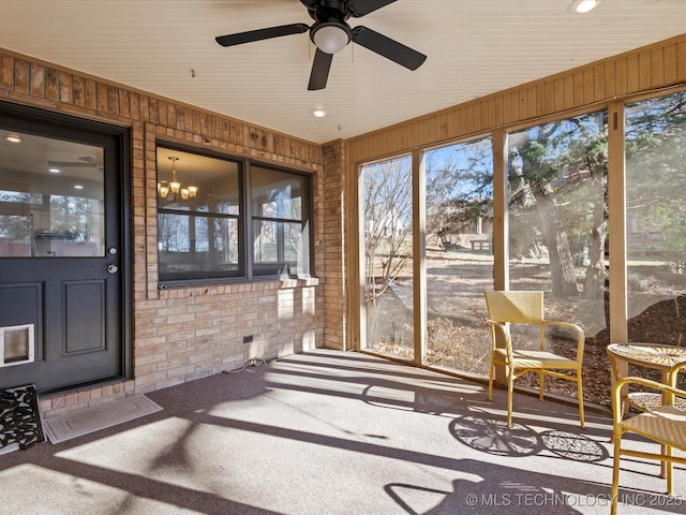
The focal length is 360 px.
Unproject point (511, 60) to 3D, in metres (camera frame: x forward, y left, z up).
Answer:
(2.67, -1.27, 1.48)

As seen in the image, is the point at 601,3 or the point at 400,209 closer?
the point at 601,3

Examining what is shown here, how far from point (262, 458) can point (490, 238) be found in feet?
8.54

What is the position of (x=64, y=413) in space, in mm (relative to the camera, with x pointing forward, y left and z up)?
(2643, 2070, -1161)

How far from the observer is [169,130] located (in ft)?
10.7

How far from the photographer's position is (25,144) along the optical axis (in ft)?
8.57

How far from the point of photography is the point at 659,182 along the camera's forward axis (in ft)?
8.35

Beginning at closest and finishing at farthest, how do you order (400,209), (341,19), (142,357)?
(341,19), (142,357), (400,209)

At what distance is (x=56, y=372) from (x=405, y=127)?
386 centimetres

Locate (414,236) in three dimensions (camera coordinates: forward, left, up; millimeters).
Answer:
(3844, -772, 226)

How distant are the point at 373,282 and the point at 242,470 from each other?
2696mm

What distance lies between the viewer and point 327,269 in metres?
4.57

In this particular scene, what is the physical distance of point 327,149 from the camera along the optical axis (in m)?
4.58

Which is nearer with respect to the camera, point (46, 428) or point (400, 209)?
point (46, 428)

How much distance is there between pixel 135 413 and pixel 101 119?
2334 millimetres

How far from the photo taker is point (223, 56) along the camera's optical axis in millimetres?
2553

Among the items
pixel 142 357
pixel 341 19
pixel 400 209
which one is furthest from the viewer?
pixel 400 209

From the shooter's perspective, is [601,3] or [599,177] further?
[599,177]

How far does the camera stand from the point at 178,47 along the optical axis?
8.04ft

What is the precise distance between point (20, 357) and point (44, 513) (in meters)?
1.39

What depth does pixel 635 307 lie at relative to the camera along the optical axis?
2635 millimetres

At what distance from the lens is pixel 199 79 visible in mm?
2885

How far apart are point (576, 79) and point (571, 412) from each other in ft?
8.40
